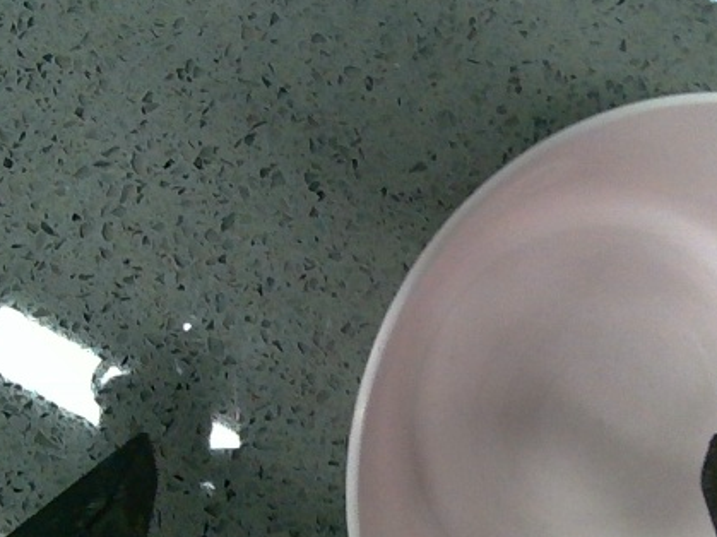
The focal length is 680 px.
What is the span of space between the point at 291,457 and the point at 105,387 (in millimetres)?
38

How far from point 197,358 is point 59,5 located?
7.3cm

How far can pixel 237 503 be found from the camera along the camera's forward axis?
0.132 meters

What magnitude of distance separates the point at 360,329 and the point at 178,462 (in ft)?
0.144

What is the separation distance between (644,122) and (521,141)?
0.043m

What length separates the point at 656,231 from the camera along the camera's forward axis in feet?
0.454

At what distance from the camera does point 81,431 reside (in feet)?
0.423

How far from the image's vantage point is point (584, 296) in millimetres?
139

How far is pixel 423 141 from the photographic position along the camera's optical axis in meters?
0.139

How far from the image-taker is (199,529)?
5.14 inches

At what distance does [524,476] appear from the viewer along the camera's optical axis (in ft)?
0.445

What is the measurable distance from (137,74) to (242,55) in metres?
0.020

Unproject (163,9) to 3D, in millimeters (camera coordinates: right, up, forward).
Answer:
(-38, 50, 134)

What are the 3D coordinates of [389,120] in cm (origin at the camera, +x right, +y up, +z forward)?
(0.6, 3.0, 13.8)

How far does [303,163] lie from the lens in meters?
0.136

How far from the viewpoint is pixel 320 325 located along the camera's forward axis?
0.134m

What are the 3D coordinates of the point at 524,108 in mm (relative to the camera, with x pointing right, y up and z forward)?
(34, 33, 142)

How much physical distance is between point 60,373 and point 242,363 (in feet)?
0.113
